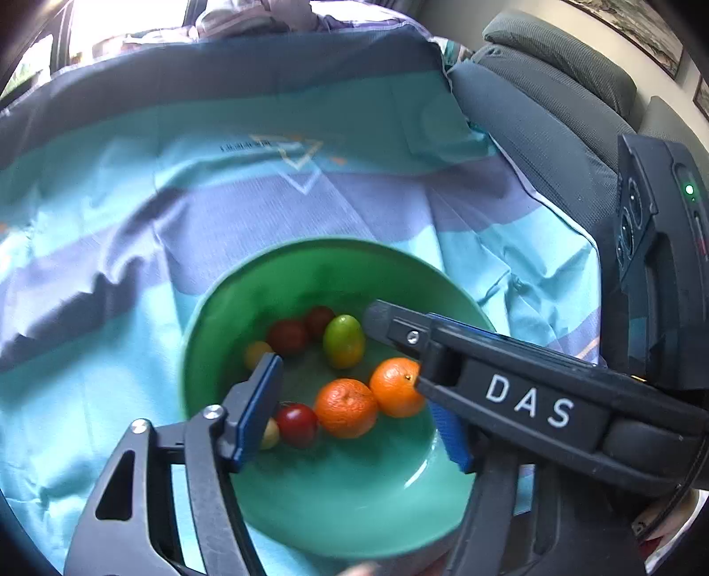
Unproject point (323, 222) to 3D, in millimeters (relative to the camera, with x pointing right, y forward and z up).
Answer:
(-38, 318, 81)

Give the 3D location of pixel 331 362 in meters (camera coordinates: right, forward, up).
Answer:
(-0.019, 0.203, -0.055)

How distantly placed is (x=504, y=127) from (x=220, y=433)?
739 millimetres

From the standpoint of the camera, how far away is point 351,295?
0.773ft

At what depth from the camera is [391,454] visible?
0.180 meters

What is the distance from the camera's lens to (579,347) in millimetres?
334

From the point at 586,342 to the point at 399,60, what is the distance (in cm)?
64.0

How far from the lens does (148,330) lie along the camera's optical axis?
0.161 m

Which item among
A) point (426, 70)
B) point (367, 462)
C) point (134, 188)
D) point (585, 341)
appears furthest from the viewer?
point (426, 70)

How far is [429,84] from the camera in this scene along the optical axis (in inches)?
17.95

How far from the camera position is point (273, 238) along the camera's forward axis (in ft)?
0.919

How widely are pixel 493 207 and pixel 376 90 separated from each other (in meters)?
0.344

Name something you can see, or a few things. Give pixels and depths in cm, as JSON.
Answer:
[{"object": "green bowl", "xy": [195, 337], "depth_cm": 12.5}, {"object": "grey upholstered seat", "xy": [554, 111], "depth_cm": 49.0}]

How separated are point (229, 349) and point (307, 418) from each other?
0.071 meters

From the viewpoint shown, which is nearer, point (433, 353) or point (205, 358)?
point (433, 353)

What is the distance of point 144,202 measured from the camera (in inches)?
9.01

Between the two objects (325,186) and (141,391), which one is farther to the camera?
(325,186)

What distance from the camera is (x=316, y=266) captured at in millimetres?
206
